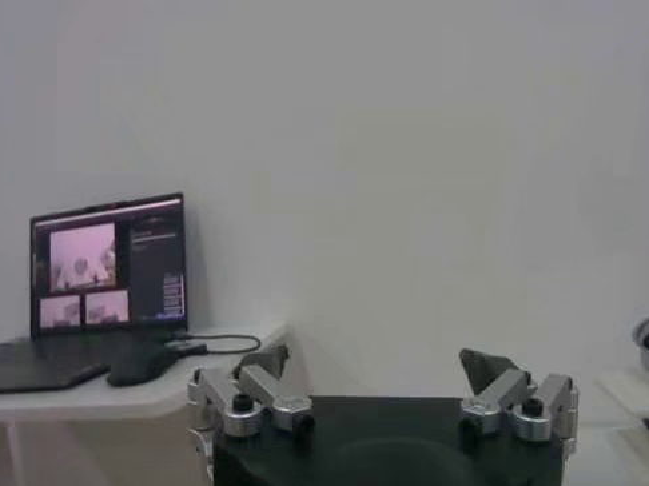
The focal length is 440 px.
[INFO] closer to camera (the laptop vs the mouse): mouse
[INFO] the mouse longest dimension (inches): 3.4
